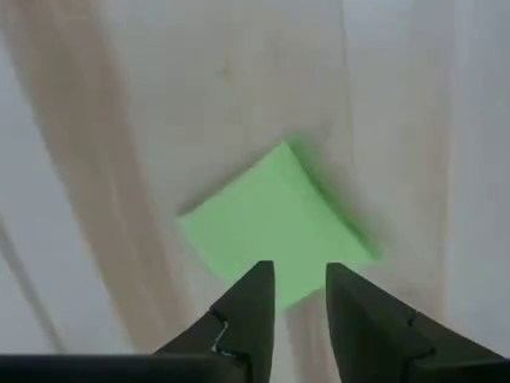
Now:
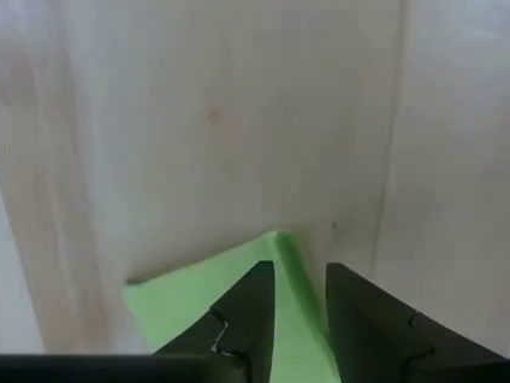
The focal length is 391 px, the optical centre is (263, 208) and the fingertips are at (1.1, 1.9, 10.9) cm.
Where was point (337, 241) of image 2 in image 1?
[328, 139]
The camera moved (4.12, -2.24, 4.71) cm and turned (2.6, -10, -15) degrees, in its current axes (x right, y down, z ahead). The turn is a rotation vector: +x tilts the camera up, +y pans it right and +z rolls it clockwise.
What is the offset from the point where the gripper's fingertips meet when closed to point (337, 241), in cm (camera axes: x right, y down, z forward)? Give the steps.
Match in image 1: (328, 139)
Lens distortion: small
Corrected for the turn = (328, 139) rotated by (-2.6, 10, 15) degrees = (414, 183)
Shift in x = 414 − 337 = 77 px
Pixels from centre = 414 − 263 = 151 px
Depth = (focal length × move right − pixels from centre × move ahead) / shift = (391 × 4.12 − 151 × 4.71) / 77 = (1610.92 − 711.21) / 77 = 899.71 / 77 = 11.7 cm
Right of the camera = (x − centre x) × depth / focal length = (337 − 263) × 11.7 / 391 = 2.2 cm
Down from the camera = (y − centre y) × depth / focal length = (241 − 208) × 11.7 / 391 = 1.0 cm
Offset = (right, down, depth) − fingertips = (2.2, 1.0, 11.7) − (1.1, 1.9, 10.9) = (1.1, -0.9, 0.8) cm
Would closing now pinch that exact spot? maybe
